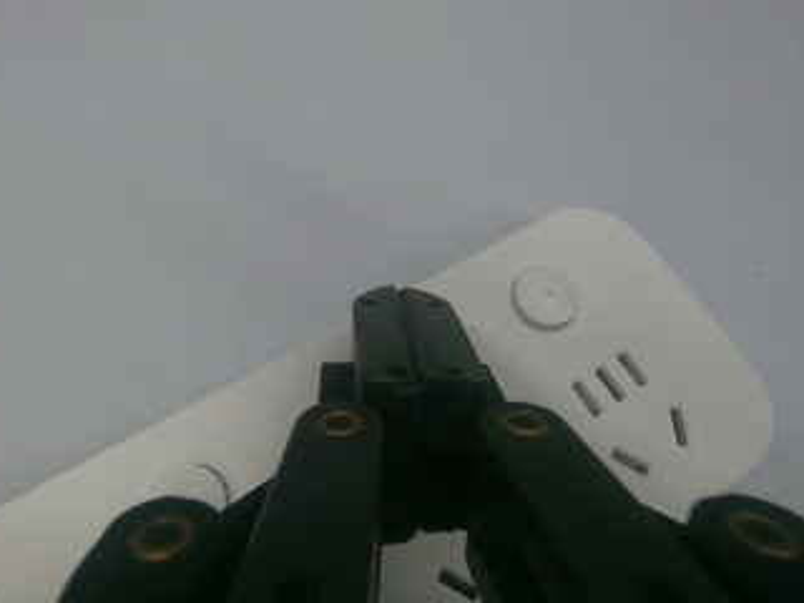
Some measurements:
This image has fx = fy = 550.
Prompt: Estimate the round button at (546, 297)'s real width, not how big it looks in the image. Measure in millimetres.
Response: 14 millimetres

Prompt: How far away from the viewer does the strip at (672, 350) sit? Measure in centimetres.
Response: 11.9 centimetres

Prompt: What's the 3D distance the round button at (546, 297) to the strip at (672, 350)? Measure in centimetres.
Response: 3.0 centimetres

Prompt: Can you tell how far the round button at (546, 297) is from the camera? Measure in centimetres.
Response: 11.9 centimetres

